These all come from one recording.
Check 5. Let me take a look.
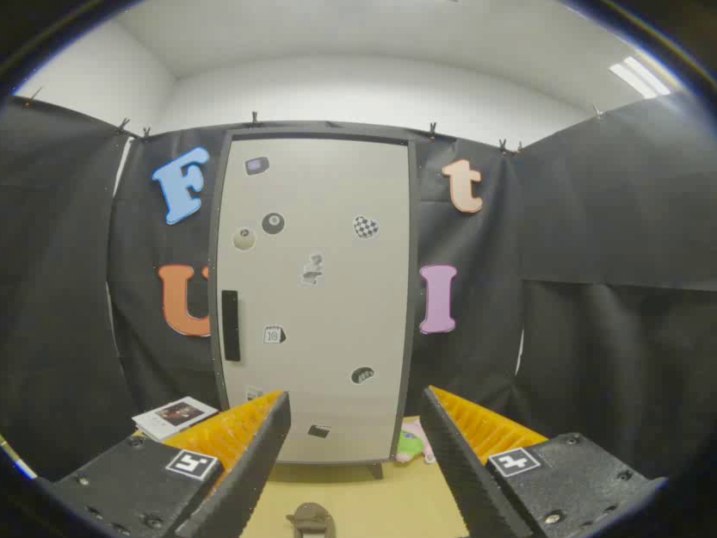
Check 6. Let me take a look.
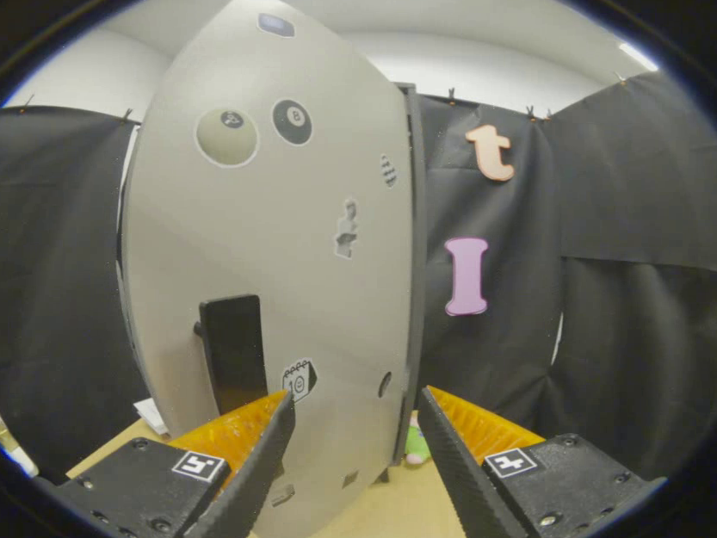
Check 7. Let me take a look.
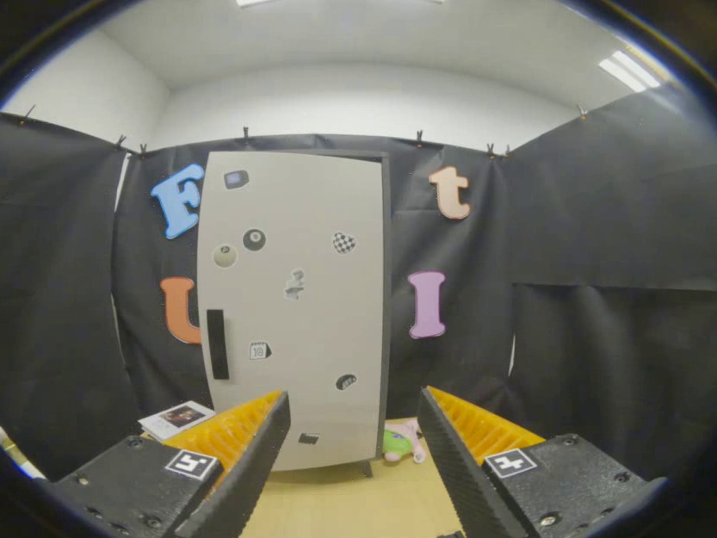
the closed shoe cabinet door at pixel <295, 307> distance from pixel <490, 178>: 128 centimetres
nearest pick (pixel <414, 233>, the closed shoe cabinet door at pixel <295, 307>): the closed shoe cabinet door at pixel <295, 307>
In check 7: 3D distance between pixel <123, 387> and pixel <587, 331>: 191 centimetres
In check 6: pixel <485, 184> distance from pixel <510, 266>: 38 centimetres
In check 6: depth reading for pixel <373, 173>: 33 centimetres
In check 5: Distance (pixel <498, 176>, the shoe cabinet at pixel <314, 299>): 123 centimetres
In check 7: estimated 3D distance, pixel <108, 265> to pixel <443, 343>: 158 centimetres
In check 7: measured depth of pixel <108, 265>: 89 centimetres
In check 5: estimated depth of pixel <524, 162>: 117 centimetres
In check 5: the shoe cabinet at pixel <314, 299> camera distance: 50 centimetres
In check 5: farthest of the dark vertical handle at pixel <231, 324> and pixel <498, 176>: pixel <498, 176>
